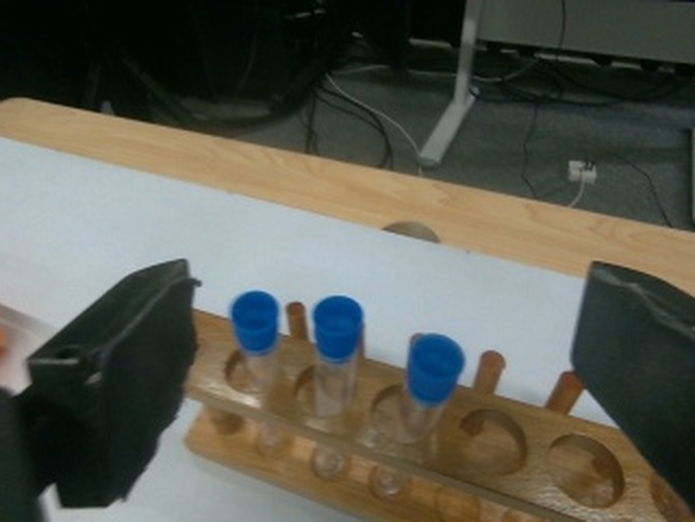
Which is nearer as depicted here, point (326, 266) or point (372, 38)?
point (326, 266)

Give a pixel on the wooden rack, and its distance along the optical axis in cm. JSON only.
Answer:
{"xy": [531, 457], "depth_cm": 15.5}

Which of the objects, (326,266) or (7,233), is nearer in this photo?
(326,266)

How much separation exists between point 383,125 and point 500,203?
4.287 ft

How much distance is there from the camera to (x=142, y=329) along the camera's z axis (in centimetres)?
6.9

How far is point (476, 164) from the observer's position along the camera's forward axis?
145.5cm

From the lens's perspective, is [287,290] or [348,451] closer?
[348,451]

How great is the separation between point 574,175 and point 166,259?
1335 millimetres

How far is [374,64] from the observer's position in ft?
6.42

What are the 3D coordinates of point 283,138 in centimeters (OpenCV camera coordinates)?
(-22.1, -42.2, 161.7)

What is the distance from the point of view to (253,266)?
1.106ft

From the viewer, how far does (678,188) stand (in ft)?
4.39

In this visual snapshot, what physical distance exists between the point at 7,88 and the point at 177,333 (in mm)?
1542

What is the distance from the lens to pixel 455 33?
77.10 inches

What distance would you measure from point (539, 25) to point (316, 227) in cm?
137.7

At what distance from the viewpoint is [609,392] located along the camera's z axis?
0.276ft

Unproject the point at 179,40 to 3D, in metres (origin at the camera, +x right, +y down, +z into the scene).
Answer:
(-0.521, -0.682, 1.437)

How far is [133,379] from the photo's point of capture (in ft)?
0.22
